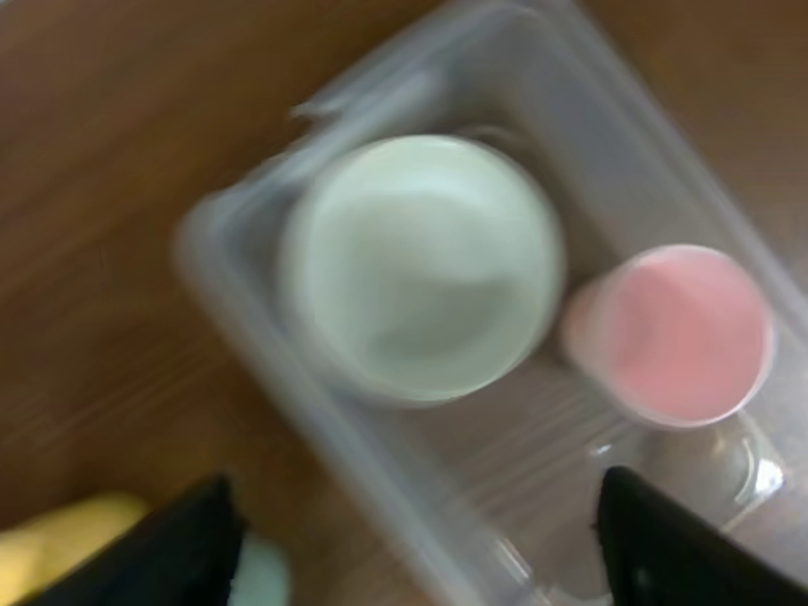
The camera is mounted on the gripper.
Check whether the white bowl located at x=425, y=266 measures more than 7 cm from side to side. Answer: Yes
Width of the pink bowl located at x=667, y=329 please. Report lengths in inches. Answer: Around 3.0 in
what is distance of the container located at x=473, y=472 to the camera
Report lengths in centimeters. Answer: Around 32.0 cm
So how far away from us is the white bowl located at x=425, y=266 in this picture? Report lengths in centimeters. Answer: Around 26.3 cm
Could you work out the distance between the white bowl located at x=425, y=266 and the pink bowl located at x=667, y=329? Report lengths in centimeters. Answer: Around 11.1 cm
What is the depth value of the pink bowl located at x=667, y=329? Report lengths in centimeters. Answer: Around 22.4 cm
